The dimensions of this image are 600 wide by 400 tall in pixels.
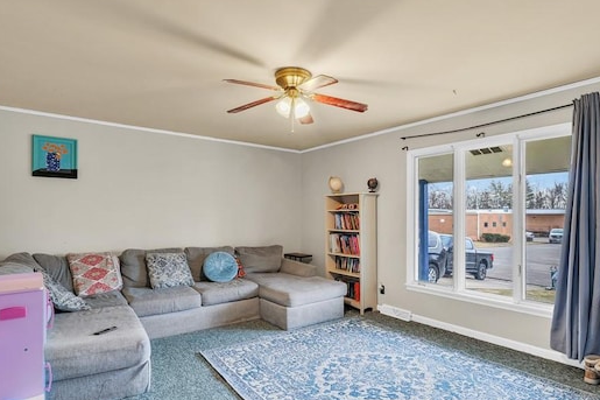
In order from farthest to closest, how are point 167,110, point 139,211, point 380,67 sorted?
point 139,211 → point 167,110 → point 380,67

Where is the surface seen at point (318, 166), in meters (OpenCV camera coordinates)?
(0.31, -0.53, 5.70)

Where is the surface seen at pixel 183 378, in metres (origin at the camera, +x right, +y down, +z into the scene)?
(-0.91, 1.41, 2.79)

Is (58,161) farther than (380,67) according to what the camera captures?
Yes

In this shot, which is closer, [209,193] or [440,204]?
[440,204]

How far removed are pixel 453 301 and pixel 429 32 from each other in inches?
111

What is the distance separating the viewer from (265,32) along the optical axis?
7.17 feet

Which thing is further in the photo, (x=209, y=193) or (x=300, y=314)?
(x=209, y=193)

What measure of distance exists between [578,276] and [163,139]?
4.74 metres

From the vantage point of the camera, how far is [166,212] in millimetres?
4800

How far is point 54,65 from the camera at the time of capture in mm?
2799

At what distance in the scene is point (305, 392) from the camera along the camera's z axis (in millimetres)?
2523

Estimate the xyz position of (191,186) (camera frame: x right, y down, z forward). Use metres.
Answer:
(-1.48, -0.18, 5.00)

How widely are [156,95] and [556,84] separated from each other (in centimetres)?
351

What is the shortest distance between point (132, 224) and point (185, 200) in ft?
2.39

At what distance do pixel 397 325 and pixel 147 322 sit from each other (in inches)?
106

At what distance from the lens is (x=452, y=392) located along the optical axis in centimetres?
245

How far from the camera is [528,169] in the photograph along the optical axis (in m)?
3.30

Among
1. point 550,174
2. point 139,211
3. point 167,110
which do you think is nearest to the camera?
point 550,174

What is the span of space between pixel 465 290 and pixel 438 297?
0.31 meters

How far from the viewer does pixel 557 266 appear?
3.11 metres

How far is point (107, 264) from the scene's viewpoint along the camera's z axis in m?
4.05

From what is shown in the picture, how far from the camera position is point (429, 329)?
12.5 feet
